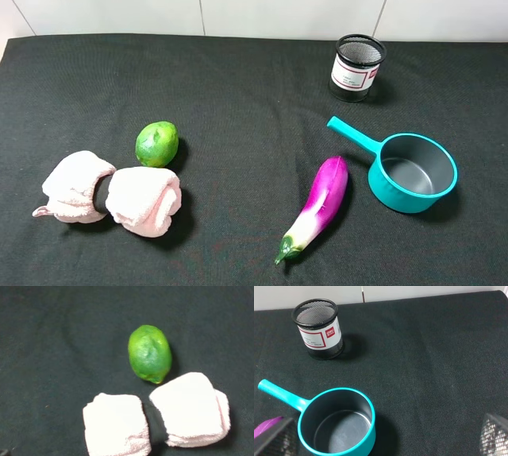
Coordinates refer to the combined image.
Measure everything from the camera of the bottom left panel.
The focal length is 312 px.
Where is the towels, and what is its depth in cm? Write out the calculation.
Position in the image: (189, 409)
Opposite edges: (163, 422), (227, 397)
Apparent span = √((227 − 163)² + (422 − 397)²) = 69 px
Actual span ≈ 8.9 cm
Depth = focal length × actual span / apparent span = 312 × 8.9 / 69 = 40.2 cm
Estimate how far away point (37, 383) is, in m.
0.47
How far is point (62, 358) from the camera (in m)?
0.49
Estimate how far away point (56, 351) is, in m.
0.49
